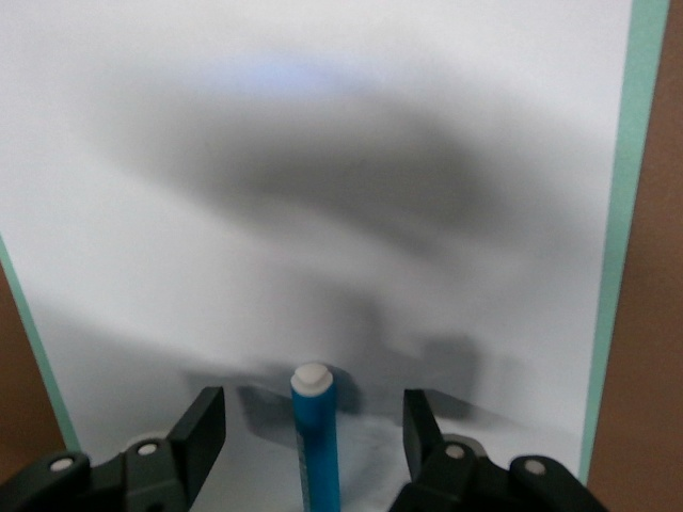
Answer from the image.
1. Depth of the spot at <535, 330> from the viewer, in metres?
about 0.144 m
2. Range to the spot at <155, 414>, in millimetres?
about 173 mm
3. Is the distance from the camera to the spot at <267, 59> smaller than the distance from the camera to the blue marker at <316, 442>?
yes
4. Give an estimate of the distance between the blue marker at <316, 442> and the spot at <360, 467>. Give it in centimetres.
about 3.2 cm
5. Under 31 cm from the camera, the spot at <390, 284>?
yes
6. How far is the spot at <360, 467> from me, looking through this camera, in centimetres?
about 17.1 cm
